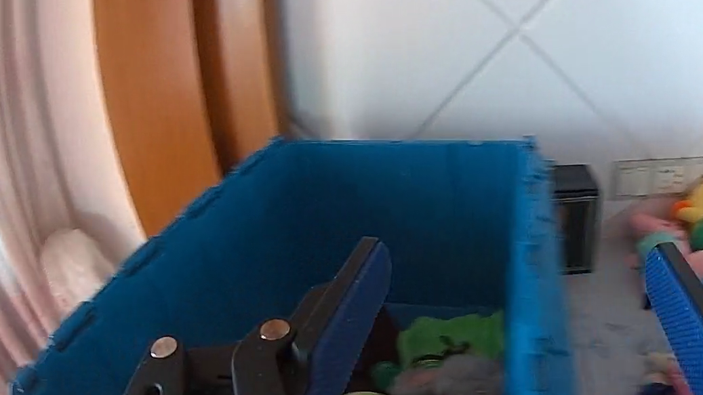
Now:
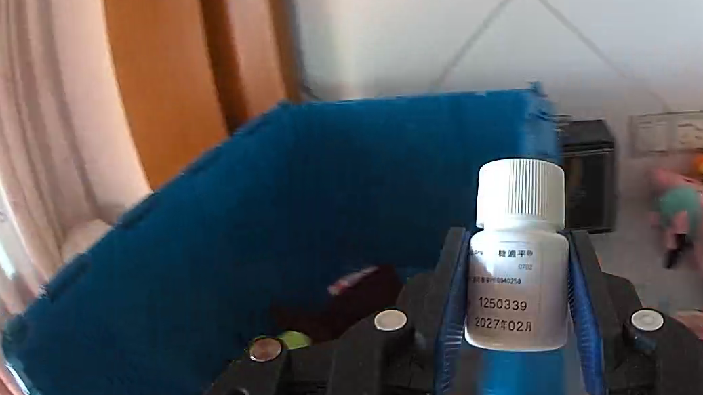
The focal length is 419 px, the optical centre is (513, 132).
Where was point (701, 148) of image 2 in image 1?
[679, 192]
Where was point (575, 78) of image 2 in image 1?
[561, 124]
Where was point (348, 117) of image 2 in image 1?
[341, 158]
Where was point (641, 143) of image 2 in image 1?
[623, 187]
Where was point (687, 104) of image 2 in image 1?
[668, 151]
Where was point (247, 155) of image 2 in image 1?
[240, 192]
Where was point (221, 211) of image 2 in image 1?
[216, 249]
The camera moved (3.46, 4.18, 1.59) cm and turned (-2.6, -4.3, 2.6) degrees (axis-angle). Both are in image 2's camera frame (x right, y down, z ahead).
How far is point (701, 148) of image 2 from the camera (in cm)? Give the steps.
Match in image 1: (679, 192)
Lens distortion: too large to triangulate
Depth ~ 79.2 cm
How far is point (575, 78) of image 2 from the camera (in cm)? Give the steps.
Match in image 1: (561, 124)
Lens distortion: small
Without the rotation = (561, 124) rotated by (2.6, 4.3, -2.6) degrees = (592, 102)
Parallax in y = 102 - 78 = 24 px
Pixels from centre = 102 - 132 = -30 px
Depth = (focal length * move down - pixels from centre * move ahead) / parallax = (419 * 4.18 - (-30) * 1.59) / 24 = (1751.42 - (-47.7)) / 24 = 1799.12 / 24 = 75.0 cm
